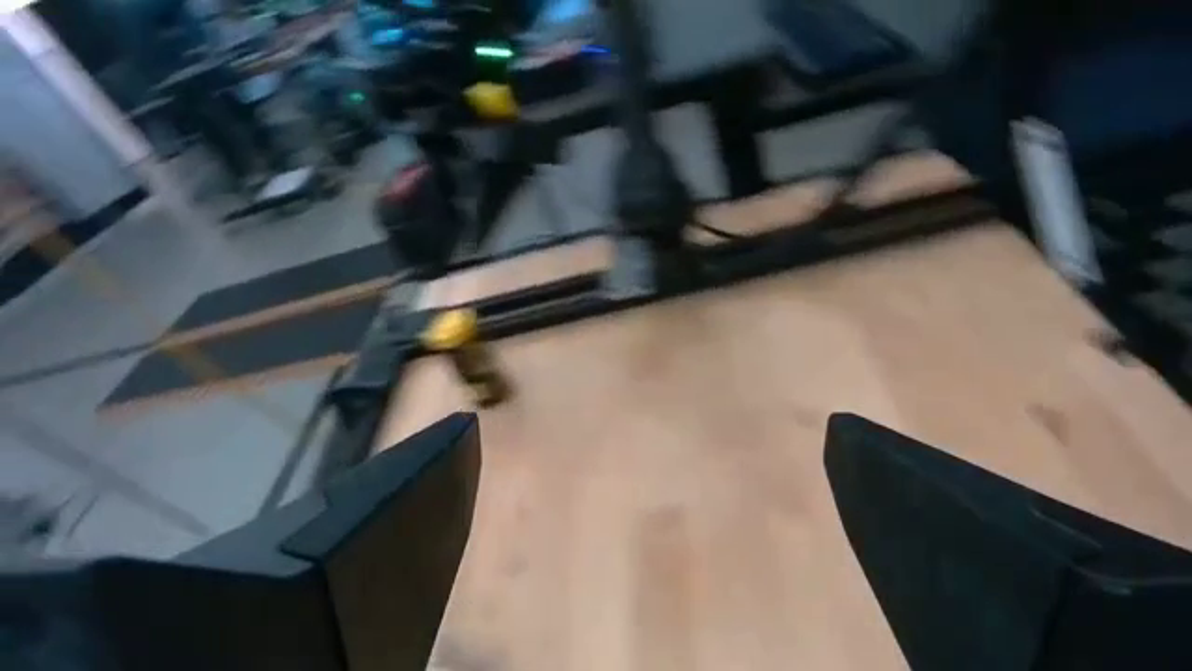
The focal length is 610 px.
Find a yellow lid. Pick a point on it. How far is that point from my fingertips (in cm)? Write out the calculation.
Where the fingertips would meet: pixel (656, 447), depth ≈ 11.0 cm
Yellow lid: pixel (449, 334), depth ≈ 61.9 cm
Forward = object depth - fingertip depth = 61.9 - 11.0 = 50.9 cm
Right of the fingertips ≈ -16.5 cm
Down from the fingertips ≈ -2.7 cm
Straight-line distance = sqrt(forward^2 + right^2 + down^2) = sqrt(50.9^2 + (-16.5)^2 + (-2.7)^2) = 53.6 cm
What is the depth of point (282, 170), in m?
4.890
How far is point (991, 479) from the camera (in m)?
0.077
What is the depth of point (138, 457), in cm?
258.6
